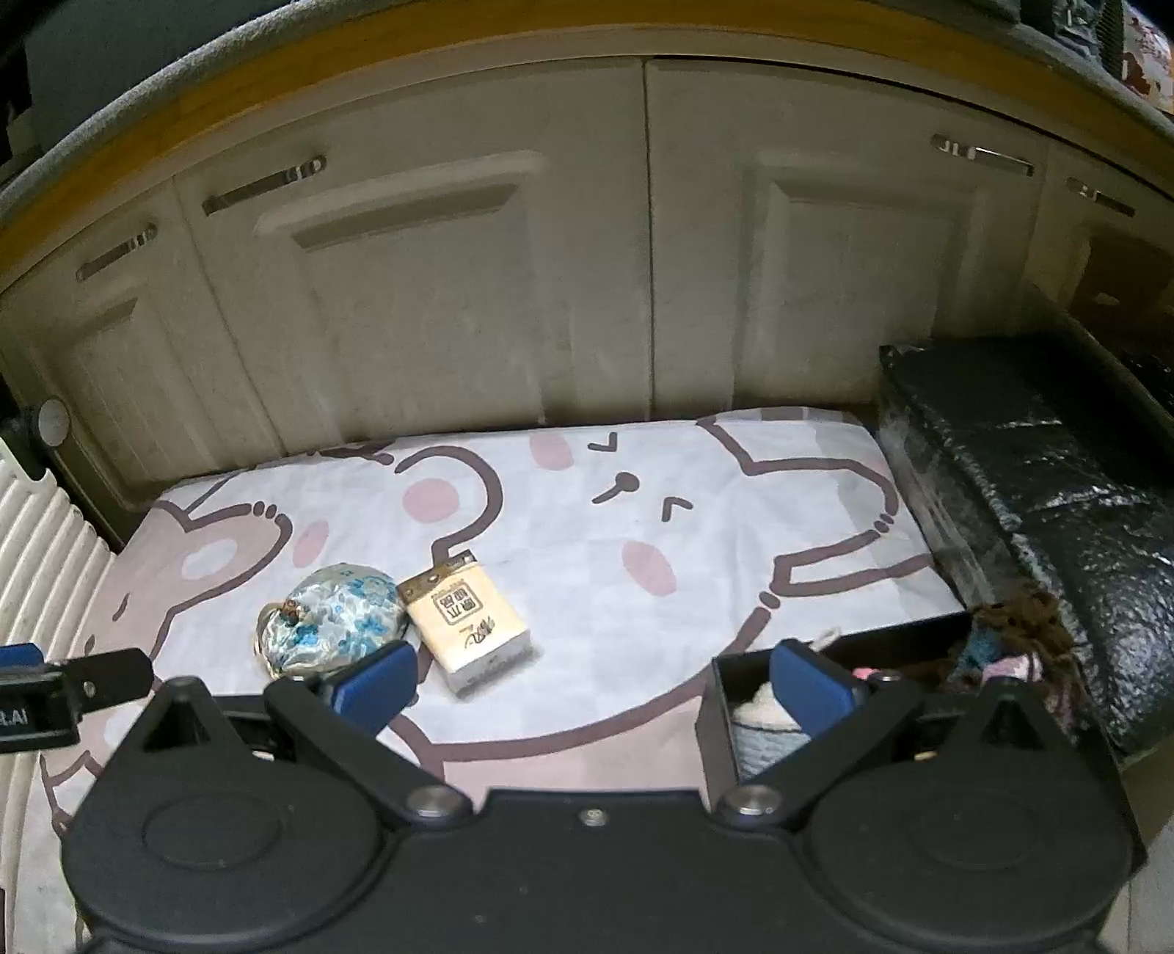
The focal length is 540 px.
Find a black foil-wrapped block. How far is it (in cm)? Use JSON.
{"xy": [1025, 468], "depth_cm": 27.5}
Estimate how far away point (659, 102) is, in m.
0.279
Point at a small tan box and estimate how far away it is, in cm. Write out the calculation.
Pixel: (475, 634)
Opposite edges: (423, 642), (502, 597)
Apparent size = √((502 − 423)² + (642 − 597)²) = 91 px
Actual size ≈ 5.2 cm
Depth = focal length × actual size ÷ apparent size = 540 × 5.2 ÷ 91 = 30.9 cm
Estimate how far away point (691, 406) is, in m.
0.458
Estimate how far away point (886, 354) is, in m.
0.390
